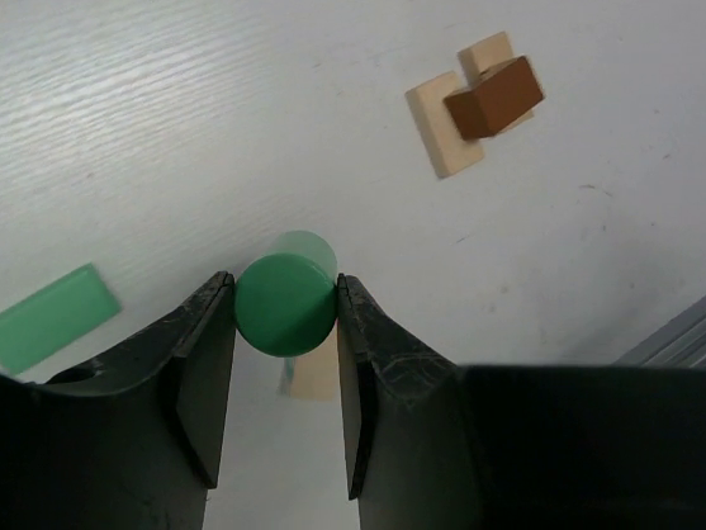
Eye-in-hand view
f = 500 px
Which one is less deep in the scene, the smooth green cylinder at (287, 288) or the light tan block at (450, 152)?
The smooth green cylinder.
How wide does the hand have to open to take the dark brown block at (507, 91)?
3.2 cm.
